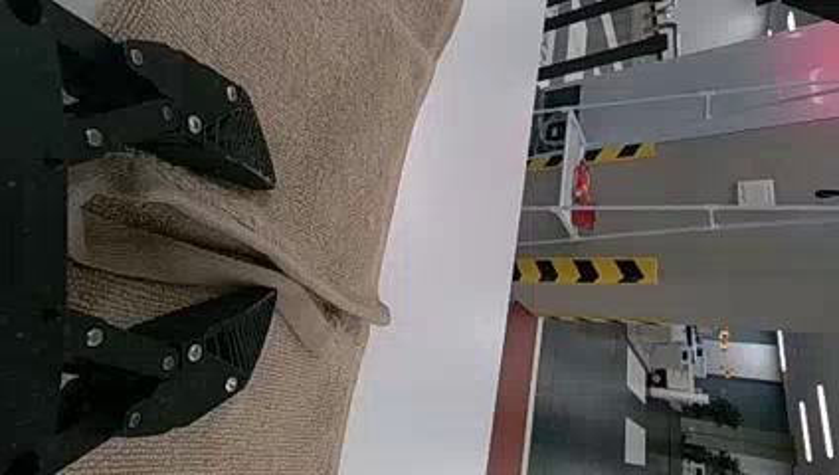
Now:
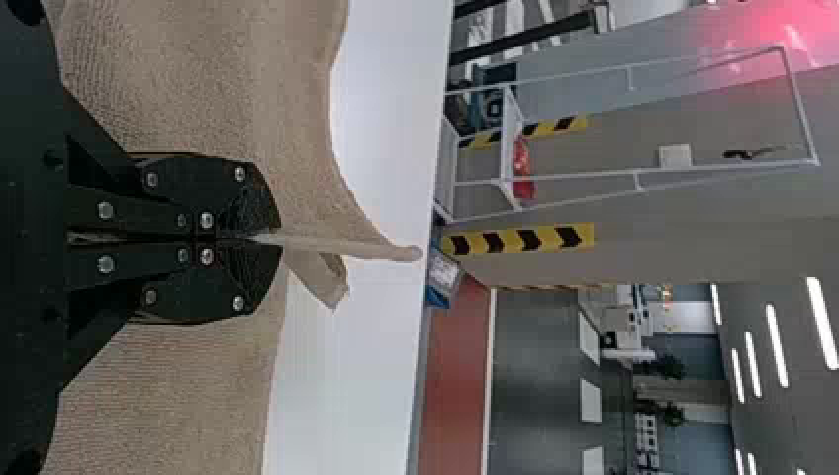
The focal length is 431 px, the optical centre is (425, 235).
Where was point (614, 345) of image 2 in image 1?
[663, 383]
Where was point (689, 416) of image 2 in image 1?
[745, 470]
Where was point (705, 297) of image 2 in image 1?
[769, 341]
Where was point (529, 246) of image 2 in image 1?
[584, 278]
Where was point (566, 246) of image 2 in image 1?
[626, 281]
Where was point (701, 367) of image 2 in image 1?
[760, 416]
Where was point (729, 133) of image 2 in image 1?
[821, 170]
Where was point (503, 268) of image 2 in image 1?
[555, 297]
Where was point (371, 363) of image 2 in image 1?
[450, 438]
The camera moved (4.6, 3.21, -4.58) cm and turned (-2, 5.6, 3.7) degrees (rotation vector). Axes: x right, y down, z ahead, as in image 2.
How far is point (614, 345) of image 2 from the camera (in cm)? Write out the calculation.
Match in image 1: (663, 383)
Lens distortion: small
Corrected for the turn = (663, 383) rotated by (2, -5.6, -3.7) degrees = (616, 346)
Shift in x = 616 − 614 = 2 px, too small to triangulate
Depth by eye ≈ 813.3 cm
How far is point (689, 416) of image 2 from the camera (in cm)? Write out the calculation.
Match in image 1: (745, 470)
Lens distortion: small
Corrected for the turn = (745, 470) rotated by (2, -5.6, -3.7) degrees = (692, 419)
Shift in x = 692 − 689 = 3 px, too small to triangulate
Depth by eye ≈ 1136.7 cm
